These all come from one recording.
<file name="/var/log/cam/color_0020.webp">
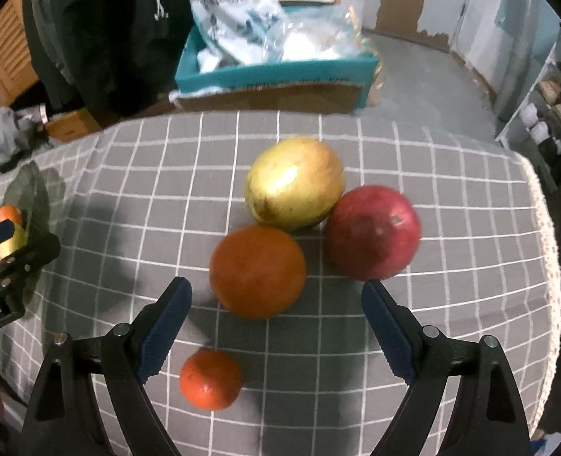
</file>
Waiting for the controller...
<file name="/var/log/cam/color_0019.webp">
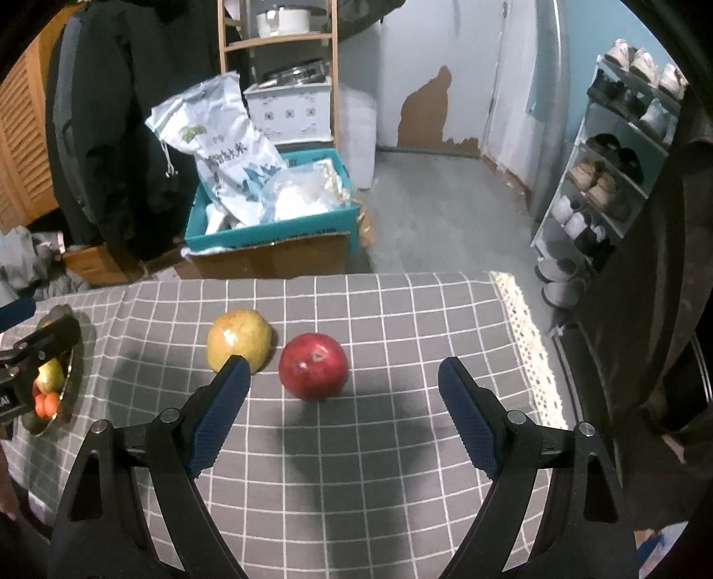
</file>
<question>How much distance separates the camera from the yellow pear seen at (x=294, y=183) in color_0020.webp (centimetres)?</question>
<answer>14.6</answer>
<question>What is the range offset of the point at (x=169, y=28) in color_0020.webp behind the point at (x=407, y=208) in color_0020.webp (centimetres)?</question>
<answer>18.2</answer>
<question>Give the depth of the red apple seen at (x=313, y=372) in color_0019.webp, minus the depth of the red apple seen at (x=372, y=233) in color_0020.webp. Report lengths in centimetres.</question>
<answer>10.8</answer>
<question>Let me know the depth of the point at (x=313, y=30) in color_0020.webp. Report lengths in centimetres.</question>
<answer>31.0</answer>
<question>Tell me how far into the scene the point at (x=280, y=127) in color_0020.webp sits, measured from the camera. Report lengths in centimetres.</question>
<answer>21.8</answer>
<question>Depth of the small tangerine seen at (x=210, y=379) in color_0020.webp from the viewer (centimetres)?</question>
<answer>12.7</answer>
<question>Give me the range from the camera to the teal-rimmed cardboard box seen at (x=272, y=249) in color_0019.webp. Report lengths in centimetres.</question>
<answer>53.0</answer>
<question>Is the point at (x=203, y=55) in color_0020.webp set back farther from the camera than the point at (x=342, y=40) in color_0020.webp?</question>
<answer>yes</answer>
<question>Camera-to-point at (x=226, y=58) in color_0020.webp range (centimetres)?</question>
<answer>36.5</answer>
